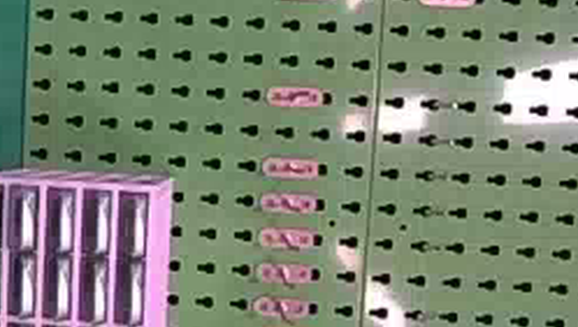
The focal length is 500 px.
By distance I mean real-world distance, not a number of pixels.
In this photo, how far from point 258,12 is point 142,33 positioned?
0.165 m

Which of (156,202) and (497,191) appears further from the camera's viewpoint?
(497,191)

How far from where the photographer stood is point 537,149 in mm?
766

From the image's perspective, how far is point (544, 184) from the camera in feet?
2.477

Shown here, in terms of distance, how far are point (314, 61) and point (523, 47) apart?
0.943 ft

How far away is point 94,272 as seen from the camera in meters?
0.541

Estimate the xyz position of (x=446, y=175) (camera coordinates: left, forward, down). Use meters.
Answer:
(-0.217, 0.740, 0.016)

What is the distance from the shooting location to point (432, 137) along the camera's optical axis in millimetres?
745

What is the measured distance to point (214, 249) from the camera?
0.710 metres

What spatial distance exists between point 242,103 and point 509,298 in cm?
46.8

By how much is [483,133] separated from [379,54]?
0.183 m

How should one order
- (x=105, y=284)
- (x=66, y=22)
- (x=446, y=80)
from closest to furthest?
1. (x=105, y=284)
2. (x=66, y=22)
3. (x=446, y=80)

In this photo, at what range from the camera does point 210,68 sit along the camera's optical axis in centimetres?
69.7

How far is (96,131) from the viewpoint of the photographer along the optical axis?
0.683m

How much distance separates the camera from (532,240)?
758mm

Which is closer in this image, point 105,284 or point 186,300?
point 105,284

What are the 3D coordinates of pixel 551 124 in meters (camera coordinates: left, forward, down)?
(-0.359, 0.752, -0.055)

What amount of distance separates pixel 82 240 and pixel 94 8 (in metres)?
0.337

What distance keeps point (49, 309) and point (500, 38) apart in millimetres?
692

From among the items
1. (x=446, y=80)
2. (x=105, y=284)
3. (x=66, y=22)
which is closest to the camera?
(x=105, y=284)

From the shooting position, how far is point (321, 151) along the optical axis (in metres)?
0.720

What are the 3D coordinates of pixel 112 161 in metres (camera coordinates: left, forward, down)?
(0.256, 0.699, -0.003)

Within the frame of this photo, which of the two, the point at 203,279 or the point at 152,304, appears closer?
the point at 152,304
